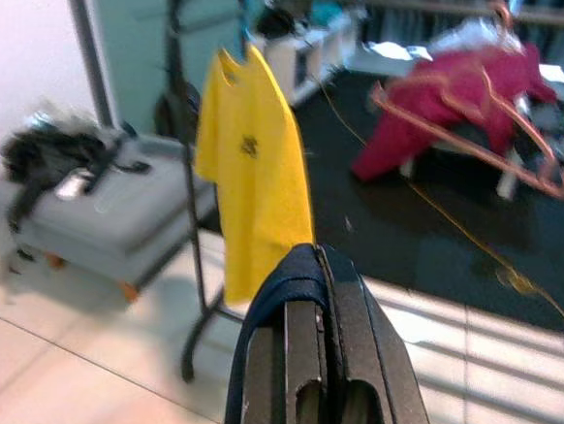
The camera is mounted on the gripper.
Q: Could you check if the spot at (212, 155) is closer to the camera than 450 millimeters?
[A] No
[B] Yes
A: A
Q: Could you check if the spot at (504, 407) is closer to the camera than 2000 millimeters?
[A] No
[B] Yes
A: B
Q: Could you check if the spot at (259, 140) is closer to the camera than 400 millimeters?
[A] No
[B] Yes
A: A
